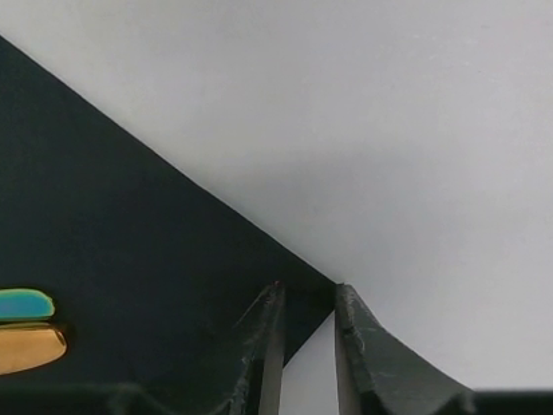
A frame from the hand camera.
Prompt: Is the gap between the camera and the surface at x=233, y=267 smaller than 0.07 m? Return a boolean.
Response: false

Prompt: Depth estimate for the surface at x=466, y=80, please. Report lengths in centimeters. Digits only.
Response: 13.2

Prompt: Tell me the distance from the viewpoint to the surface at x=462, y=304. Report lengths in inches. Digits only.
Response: 5.9

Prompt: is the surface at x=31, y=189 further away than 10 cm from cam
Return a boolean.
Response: true

